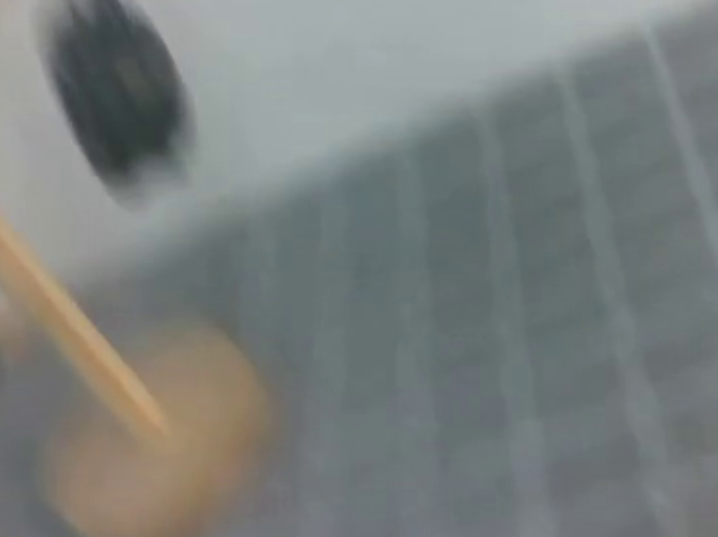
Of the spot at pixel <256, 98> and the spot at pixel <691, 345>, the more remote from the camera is the spot at pixel <256, 98>.
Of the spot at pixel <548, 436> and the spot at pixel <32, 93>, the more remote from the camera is the spot at pixel <32, 93>.
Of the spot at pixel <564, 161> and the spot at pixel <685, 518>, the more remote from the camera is the spot at pixel <564, 161>.
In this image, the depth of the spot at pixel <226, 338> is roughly 60.9 centimeters.
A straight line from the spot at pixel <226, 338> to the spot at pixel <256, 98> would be 15.7 centimeters long.
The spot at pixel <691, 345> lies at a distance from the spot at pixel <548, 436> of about 6.5 centimeters.
